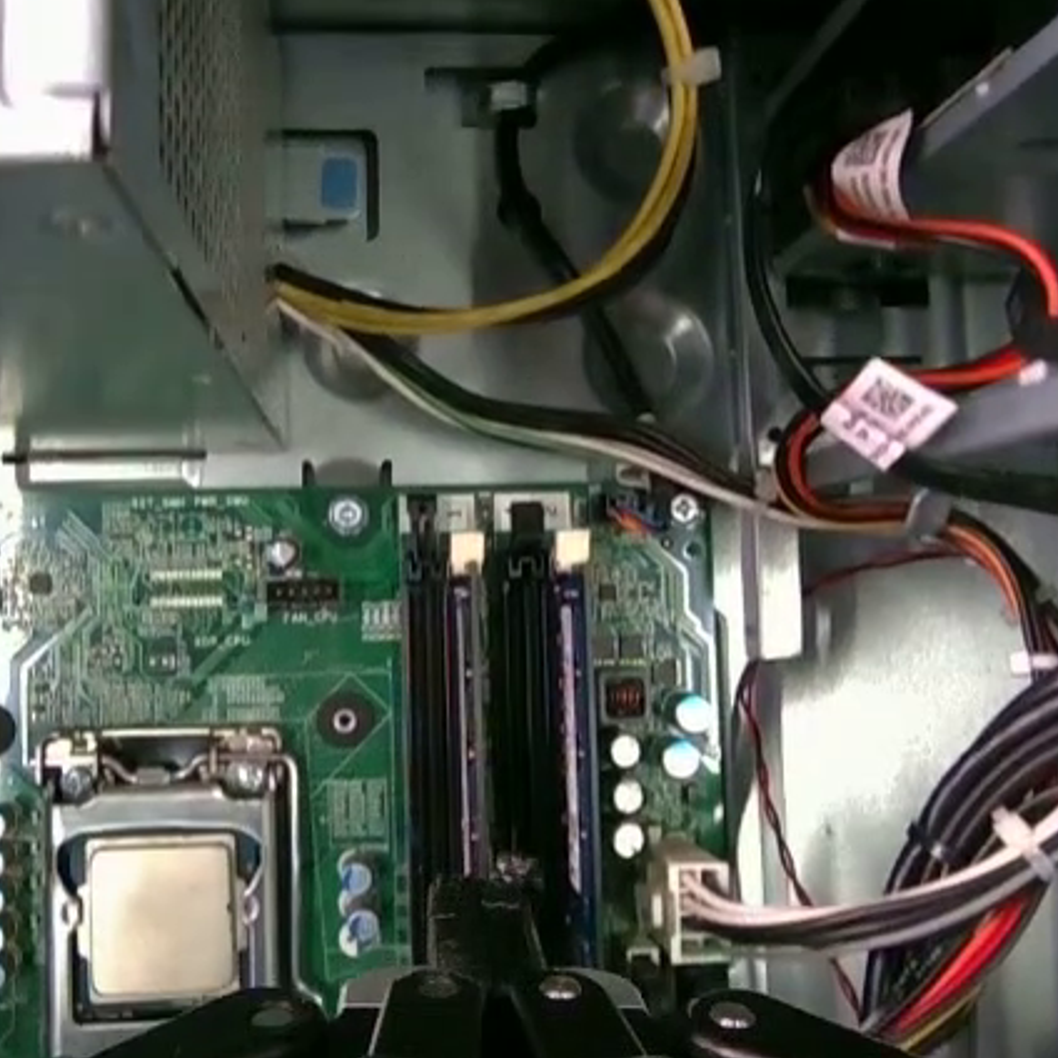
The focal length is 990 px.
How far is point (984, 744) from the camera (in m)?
0.166
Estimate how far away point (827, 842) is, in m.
0.226
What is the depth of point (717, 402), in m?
0.227
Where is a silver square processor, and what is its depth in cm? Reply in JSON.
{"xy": [158, 936], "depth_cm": 19.9}
